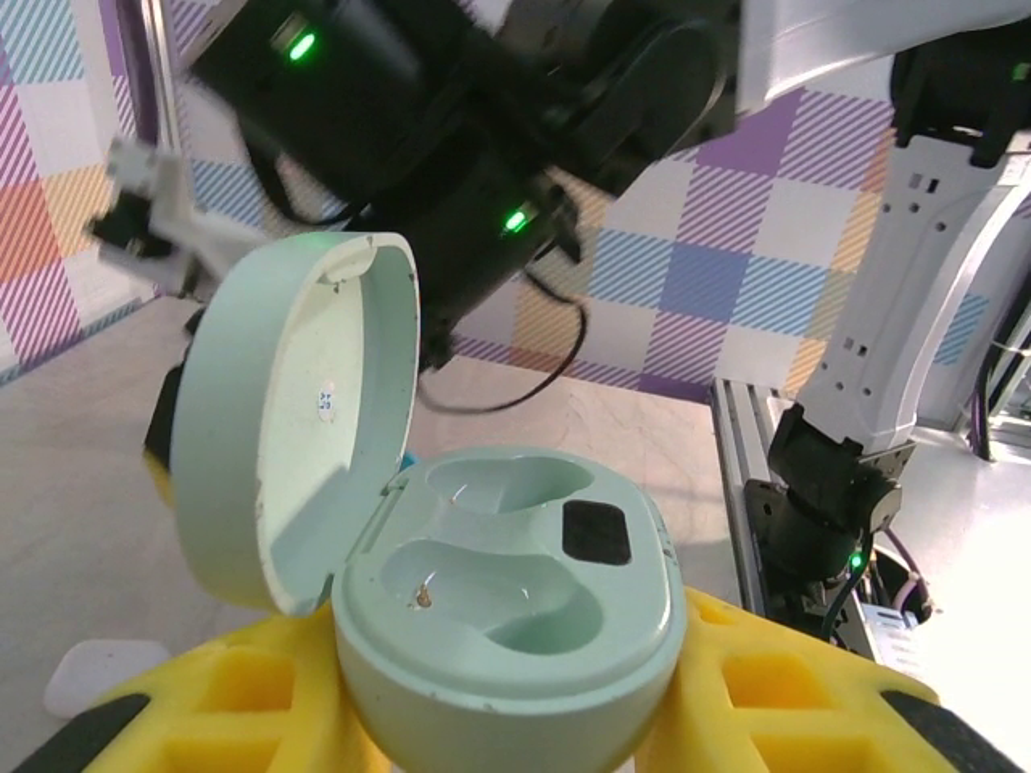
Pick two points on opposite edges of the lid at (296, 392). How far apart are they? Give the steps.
Actual size ≈ 4.2 cm
Opposite edges: (256, 606), (326, 232)
Size in the image = √((326 - 256)² + (606 - 232)²) = 380 px
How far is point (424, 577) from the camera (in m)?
0.07
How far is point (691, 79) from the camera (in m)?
0.19
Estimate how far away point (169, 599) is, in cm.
43.0
